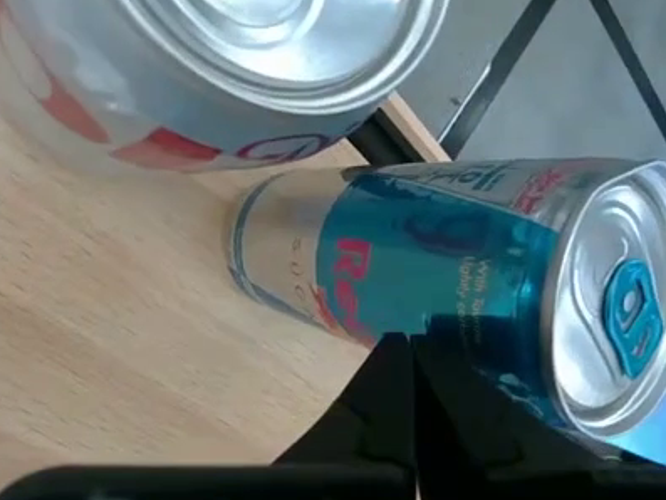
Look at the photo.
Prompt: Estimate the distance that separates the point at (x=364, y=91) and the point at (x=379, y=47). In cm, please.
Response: 0.7 cm

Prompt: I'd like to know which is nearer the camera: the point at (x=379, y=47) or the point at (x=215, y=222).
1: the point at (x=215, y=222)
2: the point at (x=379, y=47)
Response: 2

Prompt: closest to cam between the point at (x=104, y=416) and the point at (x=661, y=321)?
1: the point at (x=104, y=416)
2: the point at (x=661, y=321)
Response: 2

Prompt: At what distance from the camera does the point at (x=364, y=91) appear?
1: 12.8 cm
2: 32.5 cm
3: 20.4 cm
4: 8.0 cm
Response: 4

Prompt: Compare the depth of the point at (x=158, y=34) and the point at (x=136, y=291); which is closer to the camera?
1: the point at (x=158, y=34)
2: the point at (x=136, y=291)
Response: 1

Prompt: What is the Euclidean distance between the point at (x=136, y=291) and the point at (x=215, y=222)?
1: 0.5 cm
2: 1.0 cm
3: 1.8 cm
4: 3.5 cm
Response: 4

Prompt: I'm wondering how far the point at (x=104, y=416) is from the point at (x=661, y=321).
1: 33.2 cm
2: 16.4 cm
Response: 2

